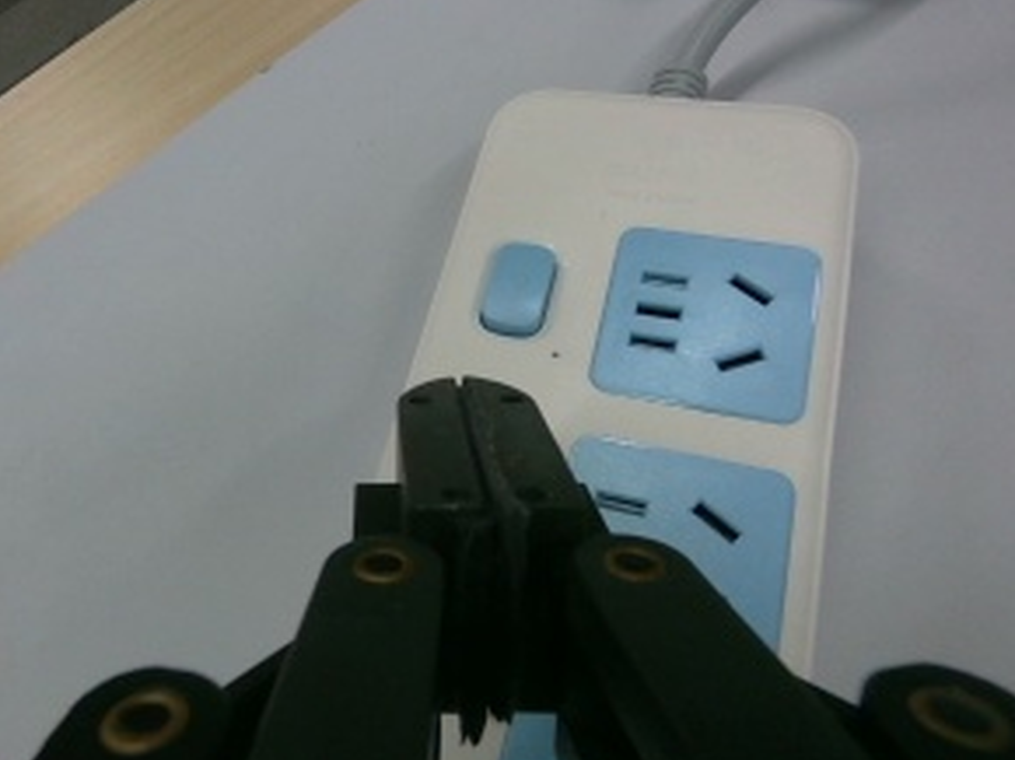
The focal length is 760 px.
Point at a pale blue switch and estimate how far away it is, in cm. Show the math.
Position in the image: (516, 288)
Endpoints: (489, 283), (547, 297)
Span in the image = sqrt((547 - 489)**2 + (297 - 283)**2) = 60 px
Actual span ~ 1.1 cm
Distance = focal length * actual span / span in the image = 760 * 1.1 / 60 = 13.9 cm
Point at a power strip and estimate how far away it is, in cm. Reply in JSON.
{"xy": [656, 320], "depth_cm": 13.4}
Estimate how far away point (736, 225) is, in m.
0.14
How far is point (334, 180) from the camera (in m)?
0.20
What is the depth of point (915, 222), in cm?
16.9
